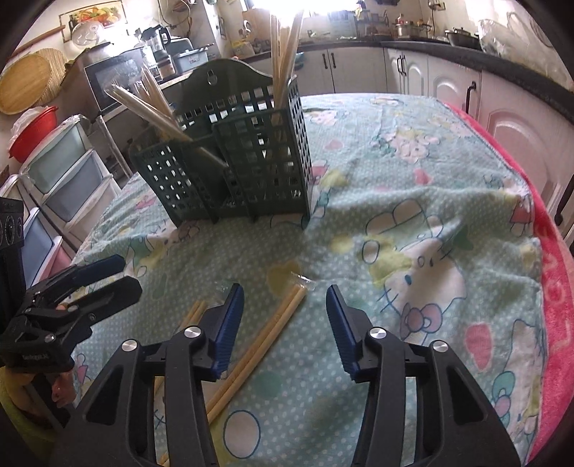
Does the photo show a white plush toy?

No

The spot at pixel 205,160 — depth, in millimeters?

183 mm

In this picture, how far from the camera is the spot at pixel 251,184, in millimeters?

197 mm

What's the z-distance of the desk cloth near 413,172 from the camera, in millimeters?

219 mm

